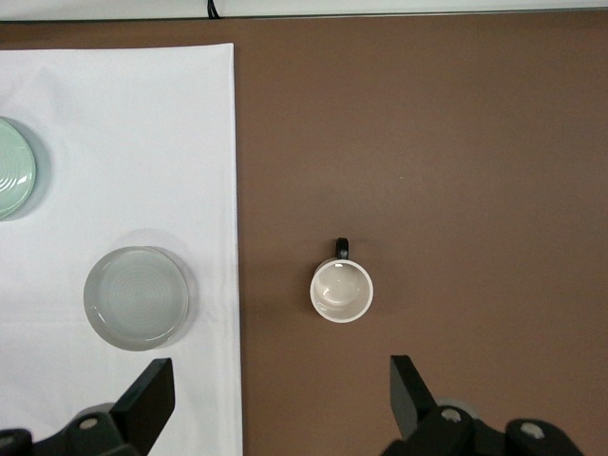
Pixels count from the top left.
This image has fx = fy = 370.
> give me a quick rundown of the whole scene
A brown surface has a white cloth covering its left side, with a clear round dish and part of a green dish on the cloth. A cup with a white inside and a dark handle sits on the brown area. Black gripper parts stick in from the bottom edge.
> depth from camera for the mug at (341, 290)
About 0.64 m
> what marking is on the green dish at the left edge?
Concentric curved rings.
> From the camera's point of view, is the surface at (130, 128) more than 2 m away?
No
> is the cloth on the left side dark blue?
No, it's white.
